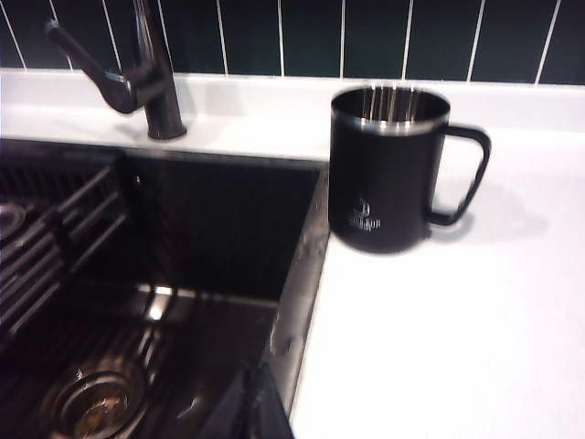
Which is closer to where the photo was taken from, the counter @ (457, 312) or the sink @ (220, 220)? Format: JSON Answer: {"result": "counter"}
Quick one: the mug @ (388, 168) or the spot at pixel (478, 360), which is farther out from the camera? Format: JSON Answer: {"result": "mug @ (388, 168)"}
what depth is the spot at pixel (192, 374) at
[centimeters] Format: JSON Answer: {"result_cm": 47.7}
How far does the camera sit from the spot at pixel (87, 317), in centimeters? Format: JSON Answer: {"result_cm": 55.3}
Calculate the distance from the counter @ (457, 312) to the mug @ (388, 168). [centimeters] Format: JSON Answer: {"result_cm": 10.8}
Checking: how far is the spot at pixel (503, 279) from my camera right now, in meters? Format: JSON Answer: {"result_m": 0.306}
